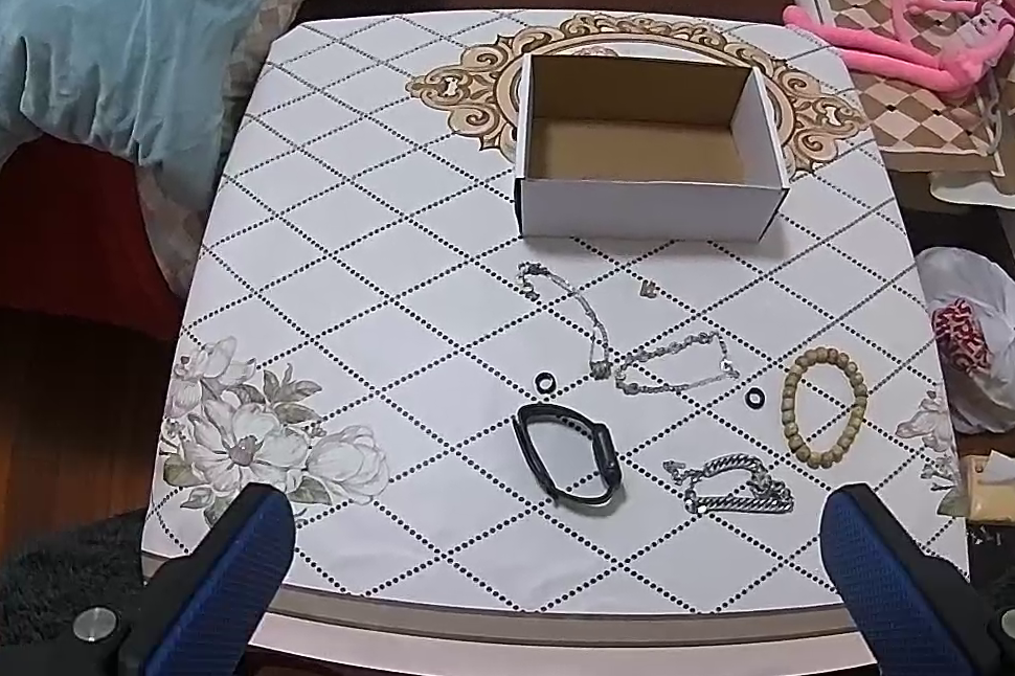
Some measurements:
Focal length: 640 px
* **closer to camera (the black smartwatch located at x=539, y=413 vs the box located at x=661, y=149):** The black smartwatch.
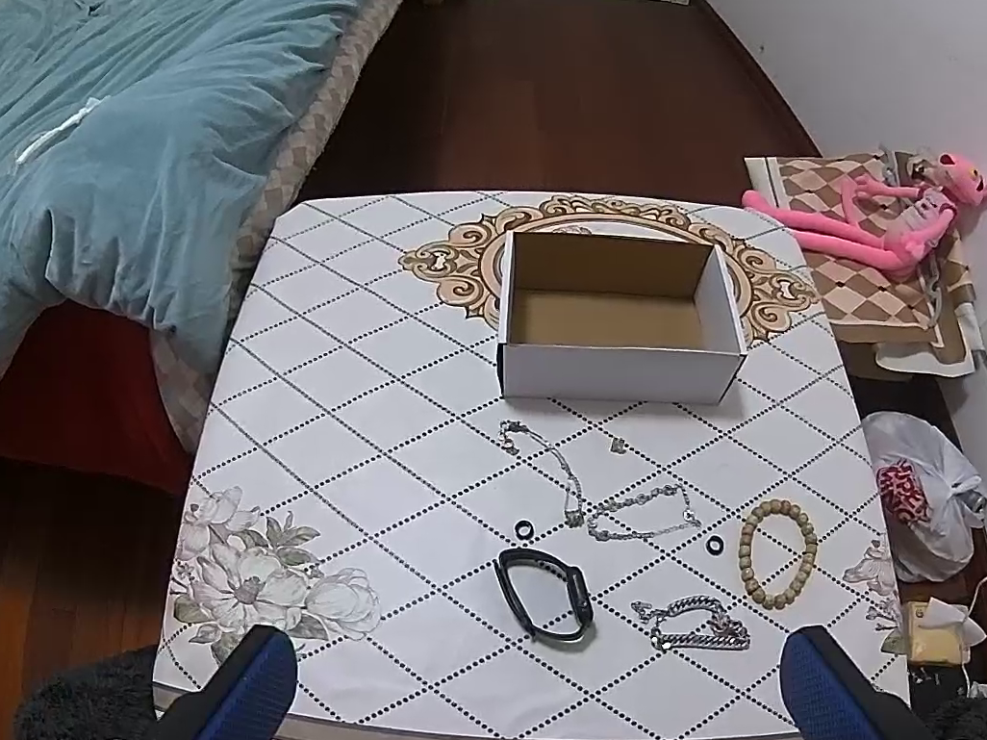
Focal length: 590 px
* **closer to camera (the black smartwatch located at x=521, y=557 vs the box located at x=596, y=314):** The black smartwatch.
